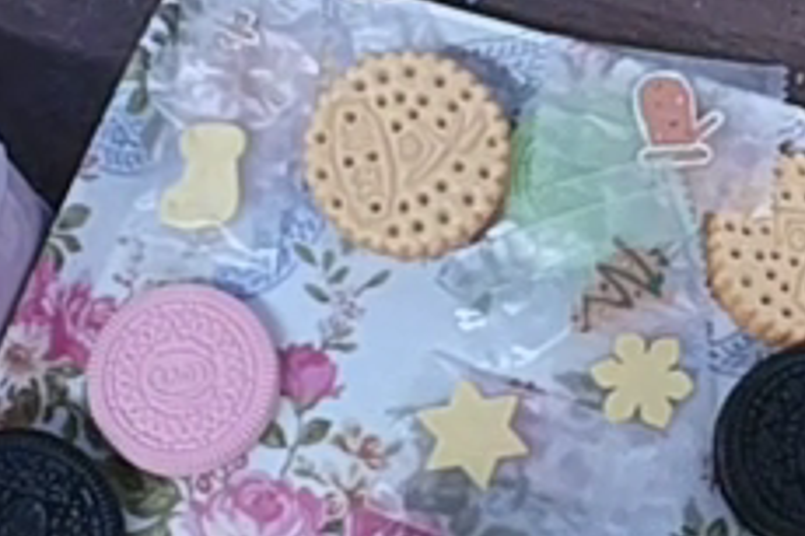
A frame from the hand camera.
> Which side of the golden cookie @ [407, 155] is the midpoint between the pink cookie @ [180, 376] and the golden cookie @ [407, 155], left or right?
Left.
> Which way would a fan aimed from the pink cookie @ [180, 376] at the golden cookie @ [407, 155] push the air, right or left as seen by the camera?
Right.
